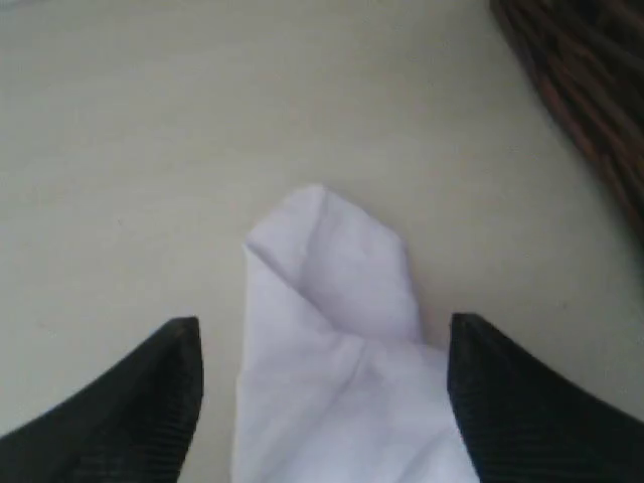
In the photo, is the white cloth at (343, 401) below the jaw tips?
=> Yes.
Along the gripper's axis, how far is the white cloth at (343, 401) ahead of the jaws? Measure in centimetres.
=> Estimated 5 cm.
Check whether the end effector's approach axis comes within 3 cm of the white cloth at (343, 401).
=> No.
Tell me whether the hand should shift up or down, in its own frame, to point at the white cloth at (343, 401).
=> It's down in the gripper's frame.
